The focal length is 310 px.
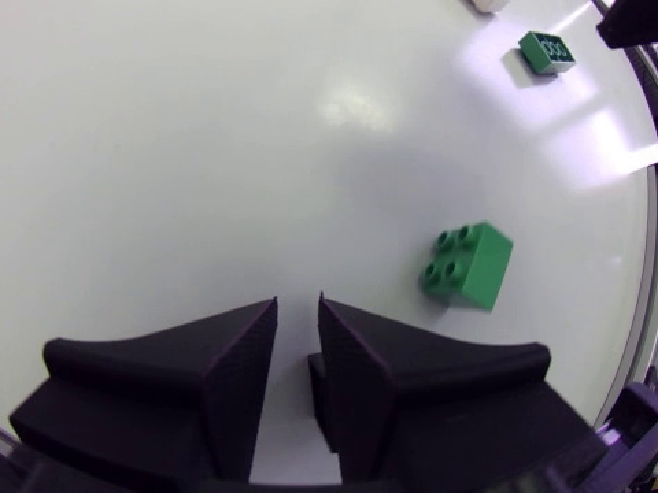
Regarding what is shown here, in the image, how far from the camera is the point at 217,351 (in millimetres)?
61

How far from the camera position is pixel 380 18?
153mm

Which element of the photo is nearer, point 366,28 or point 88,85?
point 88,85

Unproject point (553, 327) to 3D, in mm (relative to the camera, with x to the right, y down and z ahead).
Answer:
(147, 55, 159)

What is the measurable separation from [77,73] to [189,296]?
14.2 centimetres

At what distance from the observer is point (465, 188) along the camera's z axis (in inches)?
5.93

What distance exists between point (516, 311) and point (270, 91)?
175 millimetres

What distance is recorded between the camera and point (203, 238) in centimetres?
12.0

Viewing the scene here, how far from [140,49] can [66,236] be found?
0.346 feet

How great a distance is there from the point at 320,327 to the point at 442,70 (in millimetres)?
159

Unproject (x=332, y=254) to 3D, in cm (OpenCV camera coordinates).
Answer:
(0.1, 0.3, 13.1)

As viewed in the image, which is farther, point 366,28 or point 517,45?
point 517,45

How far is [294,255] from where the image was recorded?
0.13m

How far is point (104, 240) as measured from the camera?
109mm

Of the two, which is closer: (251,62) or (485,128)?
(251,62)

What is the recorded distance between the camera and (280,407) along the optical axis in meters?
0.12

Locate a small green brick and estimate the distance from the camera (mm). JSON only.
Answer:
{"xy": [468, 264], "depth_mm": 113}

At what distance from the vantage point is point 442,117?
0.501ft
